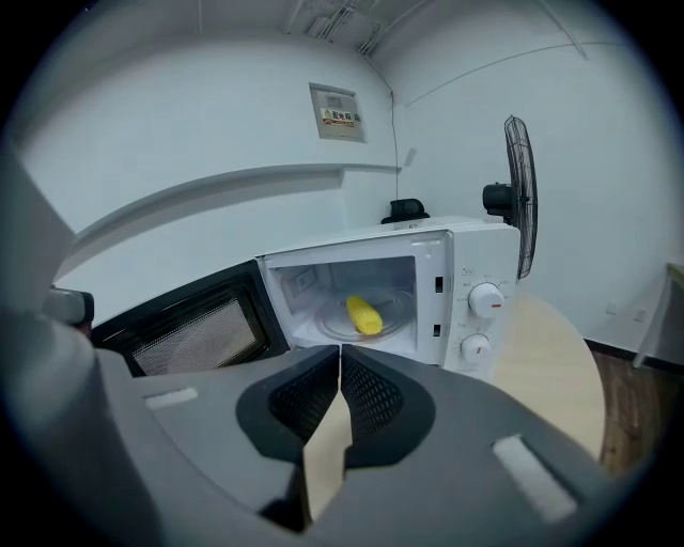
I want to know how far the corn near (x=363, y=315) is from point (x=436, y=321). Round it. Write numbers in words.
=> thirteen centimetres
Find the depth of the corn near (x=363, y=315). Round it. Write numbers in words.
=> thirty-one centimetres
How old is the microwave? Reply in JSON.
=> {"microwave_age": null, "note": "can't tell from the photo"}
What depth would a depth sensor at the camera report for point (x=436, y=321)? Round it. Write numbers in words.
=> twenty-two centimetres
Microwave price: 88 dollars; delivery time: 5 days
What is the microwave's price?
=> 88 dollars
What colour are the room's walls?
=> The walls are white.
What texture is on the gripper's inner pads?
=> A dark grid-like mesh
